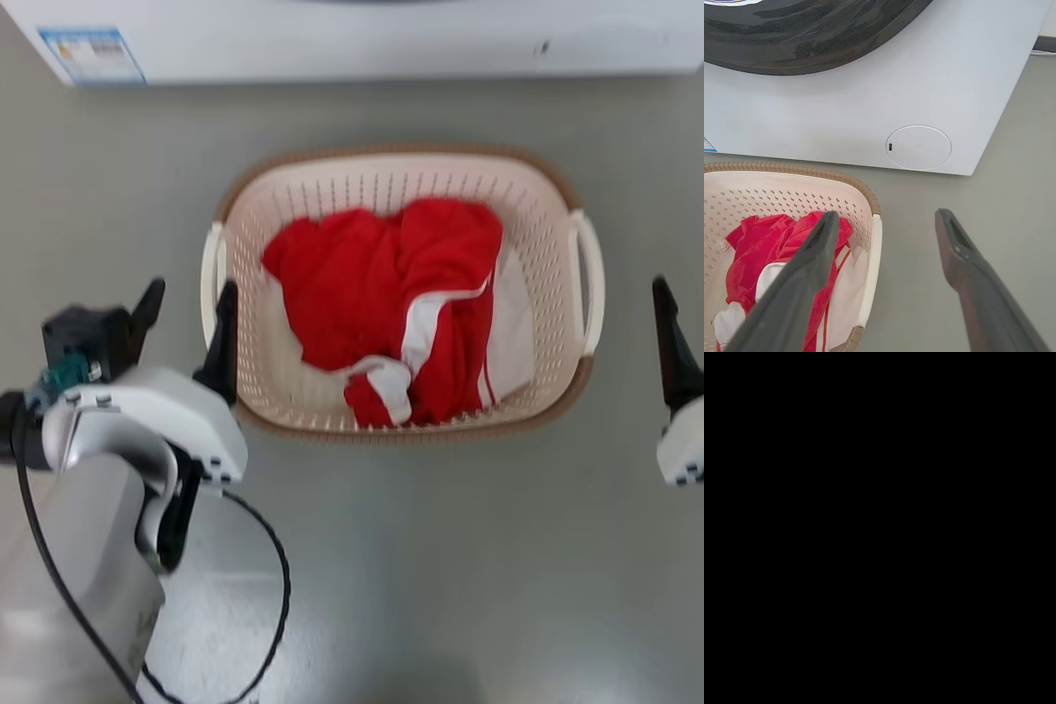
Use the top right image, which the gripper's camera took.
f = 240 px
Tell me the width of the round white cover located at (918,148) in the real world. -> ~10.7 cm
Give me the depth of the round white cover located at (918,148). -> ~39.6 cm
